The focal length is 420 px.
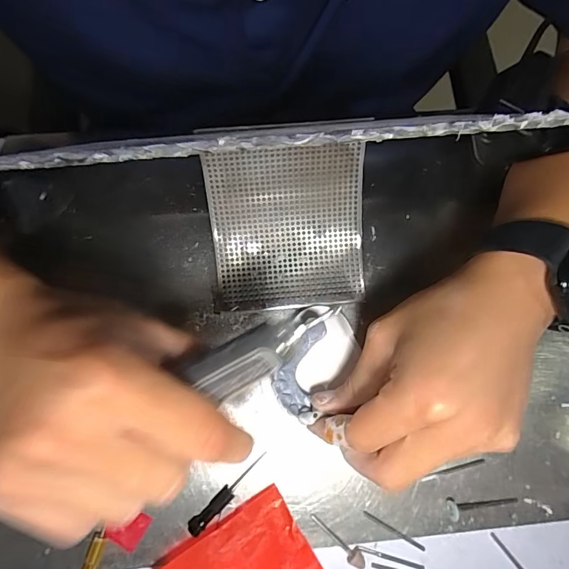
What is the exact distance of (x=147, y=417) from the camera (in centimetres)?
14.5

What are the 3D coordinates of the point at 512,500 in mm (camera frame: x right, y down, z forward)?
(145, 137, 265)

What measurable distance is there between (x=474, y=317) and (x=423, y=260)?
120 millimetres

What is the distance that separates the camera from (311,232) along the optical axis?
0.276 m

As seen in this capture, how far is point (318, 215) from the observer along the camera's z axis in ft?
0.894

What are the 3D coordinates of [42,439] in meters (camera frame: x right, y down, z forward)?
(-0.078, 0.050, 0.134)

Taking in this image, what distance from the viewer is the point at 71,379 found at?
13.9 cm

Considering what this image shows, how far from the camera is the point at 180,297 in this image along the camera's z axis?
0.281 m

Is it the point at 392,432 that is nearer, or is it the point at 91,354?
the point at 91,354

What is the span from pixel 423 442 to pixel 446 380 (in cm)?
3.6

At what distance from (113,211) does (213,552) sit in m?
0.227

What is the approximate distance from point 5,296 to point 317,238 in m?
0.176

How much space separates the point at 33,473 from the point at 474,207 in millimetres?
290

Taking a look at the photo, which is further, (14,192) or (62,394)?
(14,192)

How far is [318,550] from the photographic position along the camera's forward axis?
0.256m

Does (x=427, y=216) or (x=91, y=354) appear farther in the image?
(x=427, y=216)

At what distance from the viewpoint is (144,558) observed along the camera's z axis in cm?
25.3

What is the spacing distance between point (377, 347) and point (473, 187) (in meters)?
0.149

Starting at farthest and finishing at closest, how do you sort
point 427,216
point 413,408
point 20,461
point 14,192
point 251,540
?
point 427,216
point 251,540
point 14,192
point 413,408
point 20,461

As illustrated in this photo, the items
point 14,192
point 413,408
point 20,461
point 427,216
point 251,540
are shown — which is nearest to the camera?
point 20,461

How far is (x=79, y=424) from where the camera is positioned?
138mm

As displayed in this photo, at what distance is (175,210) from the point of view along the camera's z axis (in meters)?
0.292

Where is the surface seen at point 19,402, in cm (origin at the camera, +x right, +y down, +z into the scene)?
(-8.9, 4.0, 13.9)
